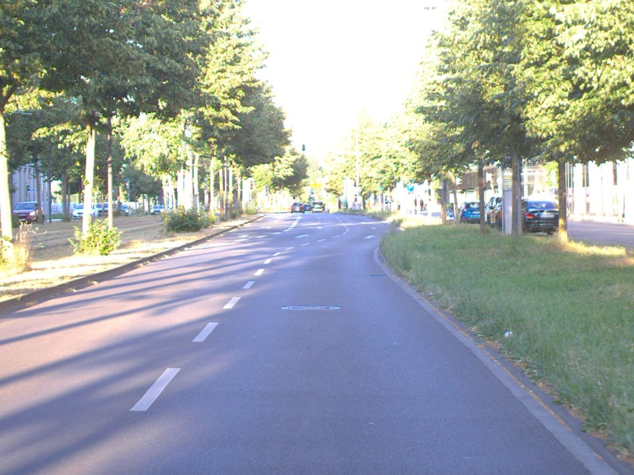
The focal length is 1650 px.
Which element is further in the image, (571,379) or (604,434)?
(571,379)

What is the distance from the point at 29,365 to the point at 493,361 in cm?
456

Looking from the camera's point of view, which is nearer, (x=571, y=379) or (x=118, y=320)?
(x=571, y=379)

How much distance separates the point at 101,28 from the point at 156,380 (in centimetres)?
1626

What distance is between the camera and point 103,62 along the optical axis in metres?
32.9

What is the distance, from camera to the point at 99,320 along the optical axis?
22.7 m

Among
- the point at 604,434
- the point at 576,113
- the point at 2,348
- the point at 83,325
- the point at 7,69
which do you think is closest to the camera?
the point at 604,434

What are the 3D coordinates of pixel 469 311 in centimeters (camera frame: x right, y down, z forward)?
(205, 99, 2224)

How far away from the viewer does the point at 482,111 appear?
136 feet

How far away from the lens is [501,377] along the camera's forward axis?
14929mm

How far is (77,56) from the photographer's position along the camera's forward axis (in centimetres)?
3034

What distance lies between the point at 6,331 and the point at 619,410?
11.4 metres

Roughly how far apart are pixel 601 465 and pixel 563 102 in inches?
840

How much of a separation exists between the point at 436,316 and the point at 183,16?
2018 cm

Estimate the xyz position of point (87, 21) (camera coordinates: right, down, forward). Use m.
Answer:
(-4.17, -3.90, 30.01)

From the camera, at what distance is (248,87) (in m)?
68.5

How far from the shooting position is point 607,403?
1079 cm

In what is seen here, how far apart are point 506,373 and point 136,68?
62.2 ft

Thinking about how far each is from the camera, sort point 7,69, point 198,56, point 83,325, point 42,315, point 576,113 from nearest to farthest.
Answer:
point 83,325 < point 42,315 < point 7,69 < point 576,113 < point 198,56

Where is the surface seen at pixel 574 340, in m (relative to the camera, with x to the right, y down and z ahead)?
(2.48, 0.98, 15.85)

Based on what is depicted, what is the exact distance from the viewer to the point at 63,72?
3343cm

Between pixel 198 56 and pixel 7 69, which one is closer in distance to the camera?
pixel 7 69

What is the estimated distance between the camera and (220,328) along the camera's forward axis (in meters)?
20.9
